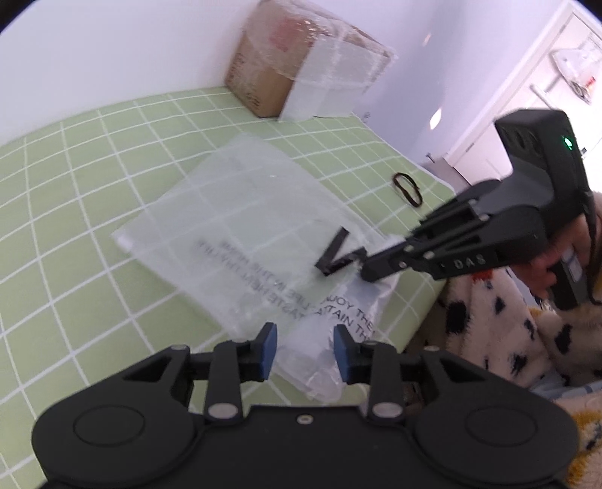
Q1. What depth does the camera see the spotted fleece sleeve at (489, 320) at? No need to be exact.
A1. Close to 30 centimetres.

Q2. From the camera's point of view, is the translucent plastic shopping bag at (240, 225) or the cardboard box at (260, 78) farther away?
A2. That's the cardboard box.

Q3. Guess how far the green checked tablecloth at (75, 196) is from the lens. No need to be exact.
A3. Maybe 17 centimetres.

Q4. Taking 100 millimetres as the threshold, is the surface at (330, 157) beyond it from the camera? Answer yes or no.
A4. Yes

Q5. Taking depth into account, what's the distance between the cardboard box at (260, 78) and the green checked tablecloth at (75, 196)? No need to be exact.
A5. approx 26 centimetres

